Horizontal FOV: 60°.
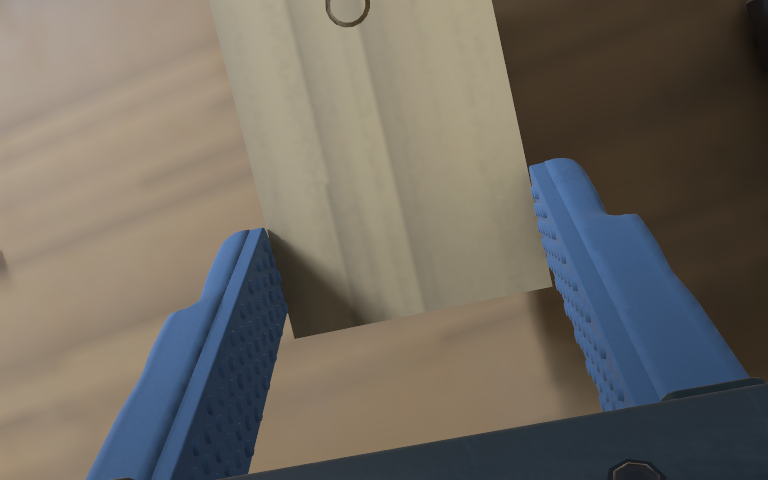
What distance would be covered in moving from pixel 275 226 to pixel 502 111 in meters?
0.057

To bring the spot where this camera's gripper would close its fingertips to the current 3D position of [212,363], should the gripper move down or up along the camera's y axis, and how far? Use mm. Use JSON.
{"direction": "down", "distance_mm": 22}

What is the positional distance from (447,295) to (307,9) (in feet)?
0.230

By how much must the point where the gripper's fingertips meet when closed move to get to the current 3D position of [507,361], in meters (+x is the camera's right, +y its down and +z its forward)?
(0.039, 0.044, 0.079)

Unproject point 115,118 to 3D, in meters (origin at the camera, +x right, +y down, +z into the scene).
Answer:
(-0.095, -0.043, 0.236)

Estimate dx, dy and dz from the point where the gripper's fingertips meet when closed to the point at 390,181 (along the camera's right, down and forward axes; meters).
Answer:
(-0.003, -0.012, -0.005)

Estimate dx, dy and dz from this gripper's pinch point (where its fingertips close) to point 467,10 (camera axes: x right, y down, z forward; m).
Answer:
(0.013, -0.047, -0.011)

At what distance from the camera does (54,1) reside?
0.764 feet

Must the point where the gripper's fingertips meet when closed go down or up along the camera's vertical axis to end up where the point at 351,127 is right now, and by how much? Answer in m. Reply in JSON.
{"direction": "up", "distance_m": 0.023}

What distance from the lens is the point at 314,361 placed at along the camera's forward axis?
0.239m

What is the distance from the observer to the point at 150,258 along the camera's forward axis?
24.1 centimetres

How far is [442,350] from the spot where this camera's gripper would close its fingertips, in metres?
0.092

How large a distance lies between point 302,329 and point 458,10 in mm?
79

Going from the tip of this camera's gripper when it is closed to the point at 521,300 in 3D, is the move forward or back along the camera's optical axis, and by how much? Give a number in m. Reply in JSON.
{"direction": "forward", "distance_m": 0.075}

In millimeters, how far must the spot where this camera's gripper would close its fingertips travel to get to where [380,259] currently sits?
8

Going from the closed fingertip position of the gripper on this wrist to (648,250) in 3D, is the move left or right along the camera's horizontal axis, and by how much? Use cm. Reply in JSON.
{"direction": "right", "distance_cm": 3.7}

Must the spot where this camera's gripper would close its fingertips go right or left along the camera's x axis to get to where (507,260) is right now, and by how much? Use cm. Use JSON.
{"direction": "right", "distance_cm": 2.3}

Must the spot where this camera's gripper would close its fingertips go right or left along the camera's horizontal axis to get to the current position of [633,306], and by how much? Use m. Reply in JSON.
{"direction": "right", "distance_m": 0.031}

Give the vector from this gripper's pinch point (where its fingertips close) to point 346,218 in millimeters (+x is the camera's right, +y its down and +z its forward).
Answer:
(-13, -3, -3)

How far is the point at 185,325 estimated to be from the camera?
12.1cm
